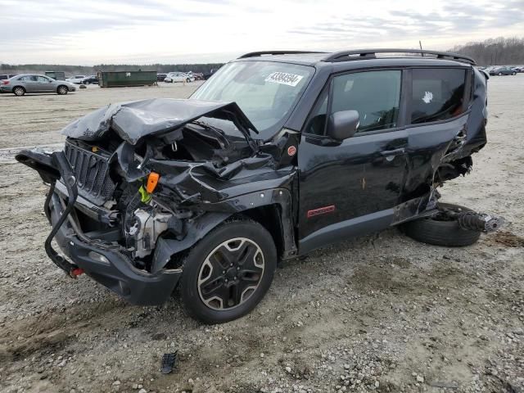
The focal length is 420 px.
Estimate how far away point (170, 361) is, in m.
2.888
